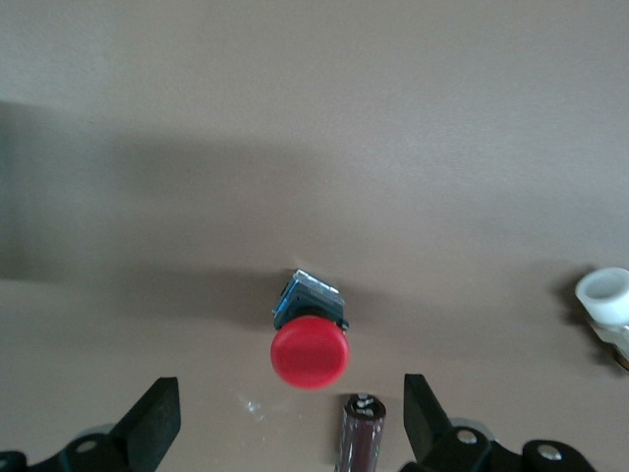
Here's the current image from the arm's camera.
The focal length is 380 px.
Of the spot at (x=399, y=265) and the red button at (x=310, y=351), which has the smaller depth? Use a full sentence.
When the spot at (x=399, y=265) and the red button at (x=310, y=351) are compared by distance to the camera, the closer is the red button at (x=310, y=351).
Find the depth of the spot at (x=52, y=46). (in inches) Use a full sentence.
Along the camera's viewing axis, the spot at (x=52, y=46) is 8.6 in out.
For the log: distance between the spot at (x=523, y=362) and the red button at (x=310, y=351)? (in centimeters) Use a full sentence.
A string stretched from the spot at (x=523, y=362) to the red button at (x=310, y=351) would measure 18.6 cm.
